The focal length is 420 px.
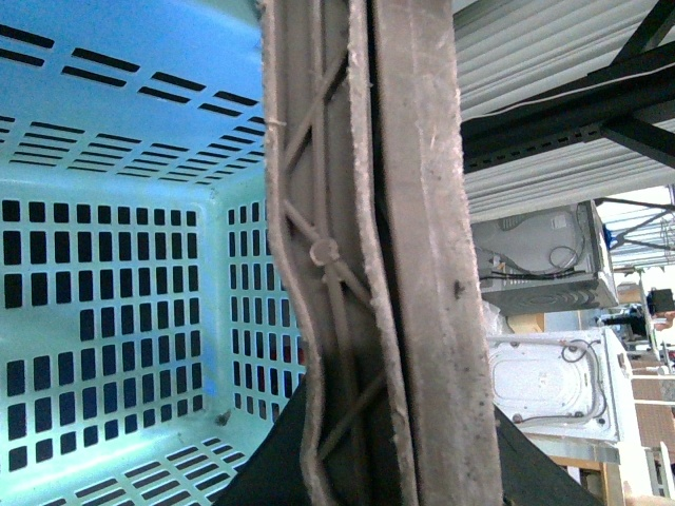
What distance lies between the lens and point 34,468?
0.263 metres

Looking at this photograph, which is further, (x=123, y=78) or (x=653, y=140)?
(x=653, y=140)

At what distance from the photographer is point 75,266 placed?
28.0 centimetres

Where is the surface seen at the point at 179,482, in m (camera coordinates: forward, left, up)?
(0.275, 0.104, -0.148)

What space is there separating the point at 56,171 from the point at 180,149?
3.25 inches

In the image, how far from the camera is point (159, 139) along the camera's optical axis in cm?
22.5

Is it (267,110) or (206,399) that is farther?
(206,399)

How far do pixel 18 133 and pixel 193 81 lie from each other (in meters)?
0.105

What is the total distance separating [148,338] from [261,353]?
0.278 feet

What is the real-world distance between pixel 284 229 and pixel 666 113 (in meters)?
0.750

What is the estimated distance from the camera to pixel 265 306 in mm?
319

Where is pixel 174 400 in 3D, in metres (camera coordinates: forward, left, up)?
(0.326, 0.127, -0.111)

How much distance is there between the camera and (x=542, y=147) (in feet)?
2.350

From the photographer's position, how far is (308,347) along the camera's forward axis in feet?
0.246

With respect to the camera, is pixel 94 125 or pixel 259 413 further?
pixel 259 413

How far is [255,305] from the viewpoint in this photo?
1.069 feet

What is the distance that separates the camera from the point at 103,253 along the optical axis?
0.960 feet

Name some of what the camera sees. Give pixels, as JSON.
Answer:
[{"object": "paired brown handles", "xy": [369, 265]}]
